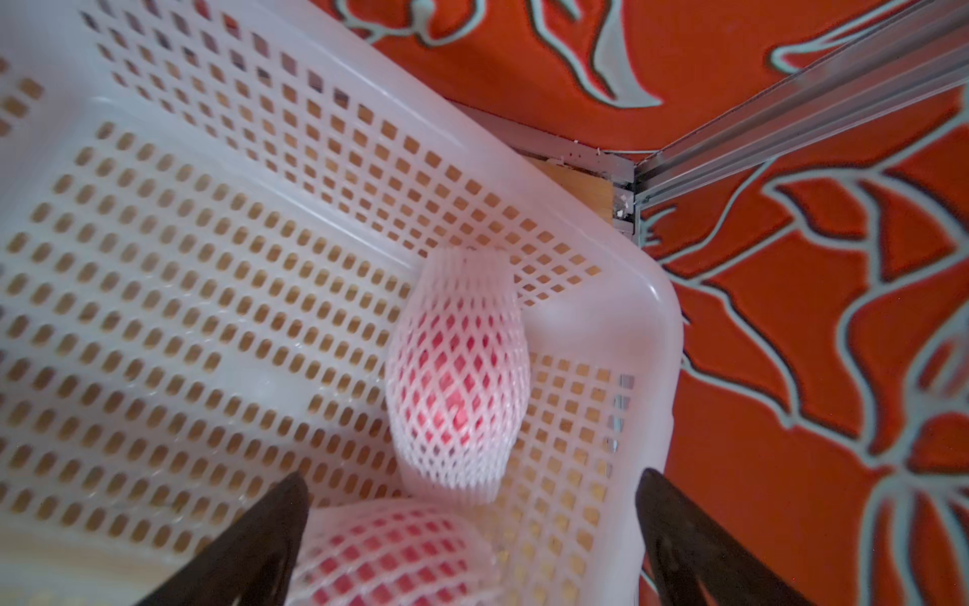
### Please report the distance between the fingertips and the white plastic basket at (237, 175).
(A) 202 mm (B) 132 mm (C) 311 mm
A

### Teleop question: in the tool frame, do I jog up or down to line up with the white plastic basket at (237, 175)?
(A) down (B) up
B

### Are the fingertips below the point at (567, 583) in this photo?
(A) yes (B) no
B

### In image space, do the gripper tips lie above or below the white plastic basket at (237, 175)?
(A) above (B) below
B

